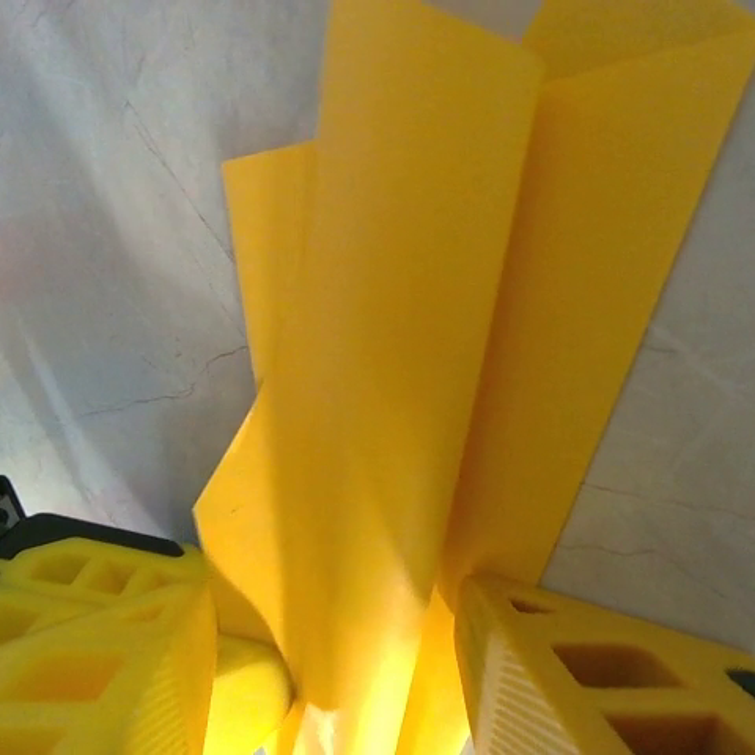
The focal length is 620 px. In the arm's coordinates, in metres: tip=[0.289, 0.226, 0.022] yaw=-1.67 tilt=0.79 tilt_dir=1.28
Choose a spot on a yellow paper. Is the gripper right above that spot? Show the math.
Yellow paper: at (342, 460)
Going straight down, the gripper lands at: (348, 604)
Error right in the image ≈ 0.000 m
Error up in the image ≈ 0.024 m
Image right, in the arm's axes = (cos(yaw), sin(yaw)) = (cos(-1.67), sin(-1.67)) = (-0.099, -0.995)
Image up, in the arm's axes = (-sin(yaw), cos(yaw)) = (0.995, -0.099)
Move = error right × image right + error up × image up = 0.000 × (-0.099, -0.995) + 0.024 × (0.995, -0.099) = (0.024, -0.002) m
Goal = tip + move = (0.289, 0.226) + (0.024, -0.002) = (0.313, 0.224) m
Distance to move = √(0.024² + (-0.002)²) = 0.024 m
Lined up (within 0.02 m)? 0.024 ≥ 0.02, so no
